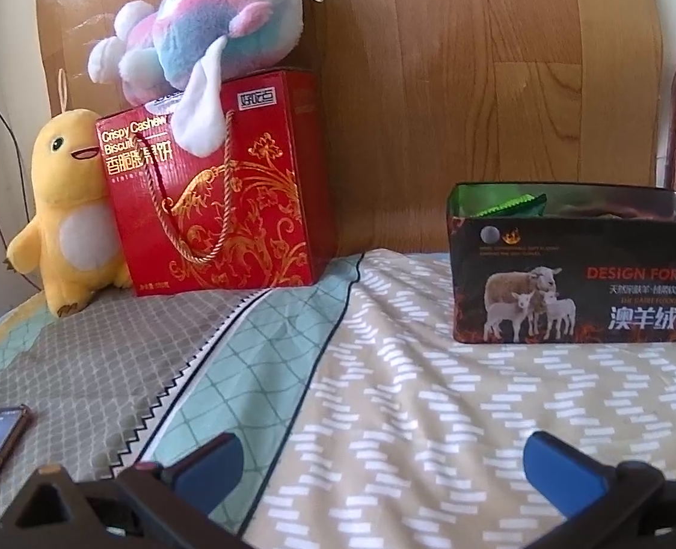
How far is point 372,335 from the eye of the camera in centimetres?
29.3

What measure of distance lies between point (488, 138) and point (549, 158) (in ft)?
0.226

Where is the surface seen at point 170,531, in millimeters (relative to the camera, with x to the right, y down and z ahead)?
(-30, 43, 64)

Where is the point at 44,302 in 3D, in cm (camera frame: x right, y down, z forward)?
(-36.0, 2.1, 46.0)

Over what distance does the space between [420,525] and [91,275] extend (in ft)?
1.427

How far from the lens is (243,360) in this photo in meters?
0.286

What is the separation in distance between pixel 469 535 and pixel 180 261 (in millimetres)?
368

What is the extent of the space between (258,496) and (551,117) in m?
0.418

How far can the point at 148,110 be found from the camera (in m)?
0.373

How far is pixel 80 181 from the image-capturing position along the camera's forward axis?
15.72 inches

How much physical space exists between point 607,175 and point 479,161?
0.142 metres

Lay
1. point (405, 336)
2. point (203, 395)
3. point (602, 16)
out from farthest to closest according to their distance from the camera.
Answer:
point (602, 16) → point (405, 336) → point (203, 395)

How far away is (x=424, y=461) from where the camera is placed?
19.0 centimetres

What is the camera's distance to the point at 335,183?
477 mm

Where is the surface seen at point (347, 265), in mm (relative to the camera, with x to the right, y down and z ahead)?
(10, -9, 435)

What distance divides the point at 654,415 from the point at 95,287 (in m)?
0.526

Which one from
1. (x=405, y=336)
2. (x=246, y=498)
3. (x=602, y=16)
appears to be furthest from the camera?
(x=602, y=16)

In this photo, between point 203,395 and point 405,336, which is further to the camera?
point 405,336

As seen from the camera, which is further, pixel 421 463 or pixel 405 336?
pixel 405 336

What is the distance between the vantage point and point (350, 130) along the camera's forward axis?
45.1 centimetres

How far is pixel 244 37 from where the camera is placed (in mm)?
315

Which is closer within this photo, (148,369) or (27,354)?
(148,369)

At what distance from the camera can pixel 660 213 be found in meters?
0.306
